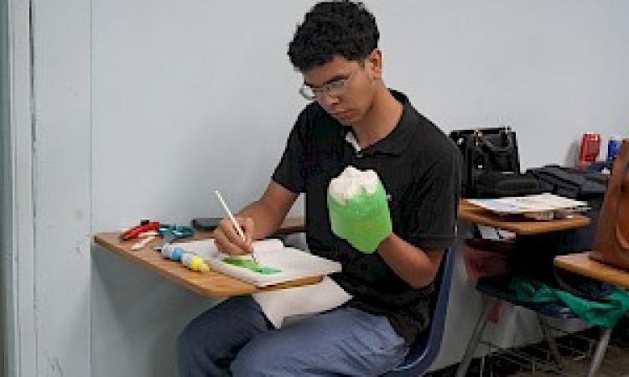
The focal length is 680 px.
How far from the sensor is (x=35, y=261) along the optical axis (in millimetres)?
1646

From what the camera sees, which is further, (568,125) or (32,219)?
(568,125)

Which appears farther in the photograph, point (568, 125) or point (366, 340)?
point (568, 125)

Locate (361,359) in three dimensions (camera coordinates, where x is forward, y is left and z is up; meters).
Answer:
(1.48, -0.10, -0.38)

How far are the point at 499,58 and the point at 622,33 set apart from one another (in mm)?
802

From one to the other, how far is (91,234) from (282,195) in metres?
0.49

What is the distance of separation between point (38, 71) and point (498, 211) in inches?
51.0

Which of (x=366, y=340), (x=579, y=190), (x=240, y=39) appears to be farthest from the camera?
(x=579, y=190)

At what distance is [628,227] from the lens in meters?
1.54

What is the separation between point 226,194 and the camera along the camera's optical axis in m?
1.91

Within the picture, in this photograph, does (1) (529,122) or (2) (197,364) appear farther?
(1) (529,122)

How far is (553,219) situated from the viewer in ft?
6.66

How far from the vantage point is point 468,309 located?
2.60 meters

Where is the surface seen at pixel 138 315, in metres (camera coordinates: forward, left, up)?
(1.85, 0.48, -0.35)

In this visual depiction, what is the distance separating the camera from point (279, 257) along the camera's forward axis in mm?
1498

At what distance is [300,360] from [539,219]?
3.11 feet

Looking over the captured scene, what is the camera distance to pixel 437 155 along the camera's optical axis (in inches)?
59.9

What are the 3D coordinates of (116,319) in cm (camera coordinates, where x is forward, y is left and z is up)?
(181, 53, -35)

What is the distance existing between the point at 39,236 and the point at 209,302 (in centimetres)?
53

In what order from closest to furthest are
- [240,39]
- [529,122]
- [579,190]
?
[240,39]
[579,190]
[529,122]

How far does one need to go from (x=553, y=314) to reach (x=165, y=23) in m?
1.43

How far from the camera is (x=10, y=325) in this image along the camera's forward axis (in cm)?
168

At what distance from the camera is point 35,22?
5.11 ft
